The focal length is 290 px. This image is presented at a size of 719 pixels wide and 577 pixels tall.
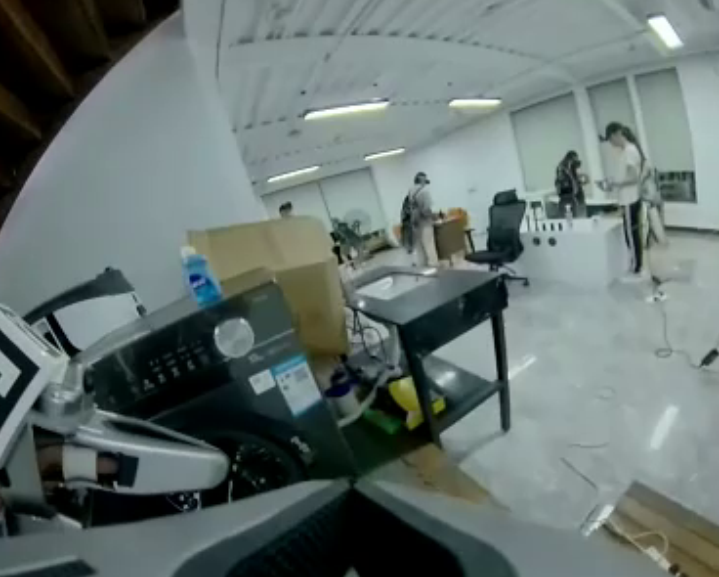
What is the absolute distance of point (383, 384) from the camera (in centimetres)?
131.9

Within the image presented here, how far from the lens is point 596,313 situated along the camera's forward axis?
81.60 inches

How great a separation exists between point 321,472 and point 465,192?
5.773 metres

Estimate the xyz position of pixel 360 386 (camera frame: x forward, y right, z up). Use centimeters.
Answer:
(143.2, 0.5, -49.4)

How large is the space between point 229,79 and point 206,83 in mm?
992

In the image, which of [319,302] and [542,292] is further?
[542,292]

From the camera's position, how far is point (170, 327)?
16.36 inches

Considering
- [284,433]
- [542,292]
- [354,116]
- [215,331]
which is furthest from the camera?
[354,116]

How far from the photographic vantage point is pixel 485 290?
1.032 meters

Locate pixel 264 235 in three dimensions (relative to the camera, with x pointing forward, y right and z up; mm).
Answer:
(1129, -369, 212)

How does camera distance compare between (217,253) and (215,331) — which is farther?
(217,253)

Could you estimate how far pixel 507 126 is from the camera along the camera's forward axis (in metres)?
4.652

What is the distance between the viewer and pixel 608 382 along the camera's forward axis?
4.477ft

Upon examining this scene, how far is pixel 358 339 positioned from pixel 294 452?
1118mm

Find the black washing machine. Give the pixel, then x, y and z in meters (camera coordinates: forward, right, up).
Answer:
(225, 358), at (0.450, -0.222, -0.112)

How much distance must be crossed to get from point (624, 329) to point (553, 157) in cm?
373.0

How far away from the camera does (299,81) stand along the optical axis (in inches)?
114.26

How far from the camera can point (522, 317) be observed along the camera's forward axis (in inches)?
95.10
